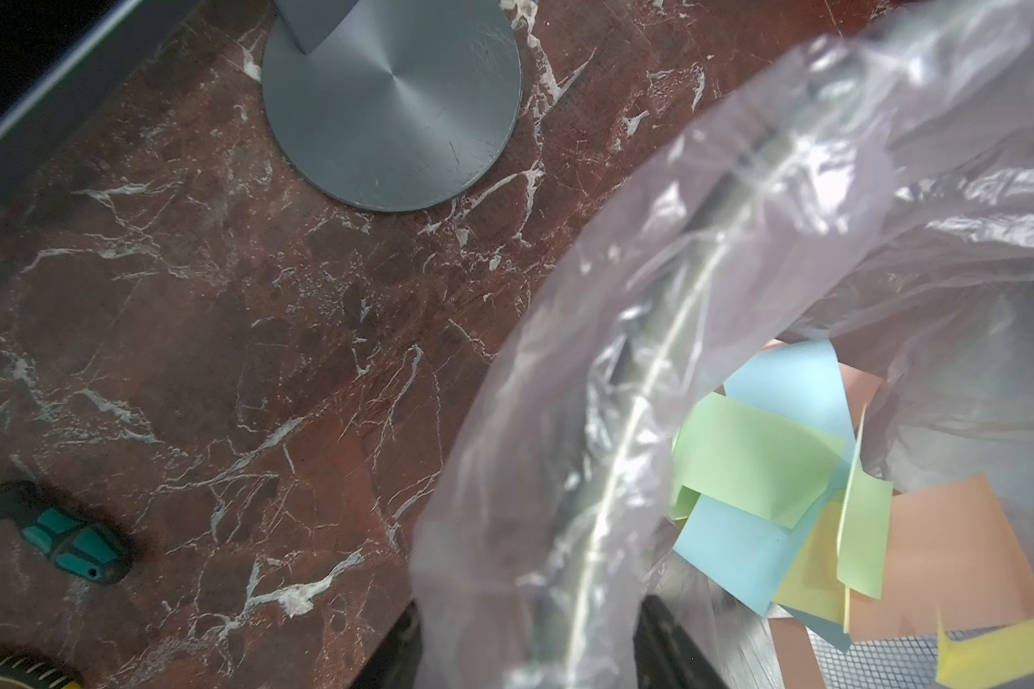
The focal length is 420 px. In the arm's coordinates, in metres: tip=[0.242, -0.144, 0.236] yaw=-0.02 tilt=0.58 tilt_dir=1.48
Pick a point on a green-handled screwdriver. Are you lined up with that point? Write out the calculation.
Green-handled screwdriver: pixel (57, 542)
Spot straight below the gripper: (520, 479)
Error right in the picture: about -0.307 m
Error up in the picture: about -0.033 m
Picture right, in the arm's axes = (cos(yaw), sin(yaw)) = (cos(-0.02), sin(-0.02)) = (1.000, -0.020)
Picture up, in the arm's axes = (-sin(yaw), cos(yaw)) = (0.020, 1.000)
Move = error right * picture right + error up * picture up = -0.307 * (1.000, -0.020) + (-0.033) * (0.020, 1.000) = (-0.308, -0.027) m
Target = tip + move = (0.242, -0.144) + (-0.308, -0.027) = (-0.066, -0.171) m
Length of the move = sqrt((-0.308)^2 + (-0.027)^2) = 0.309 m
Lined up (within 0.02 m)? 0.309 >= 0.02, so no
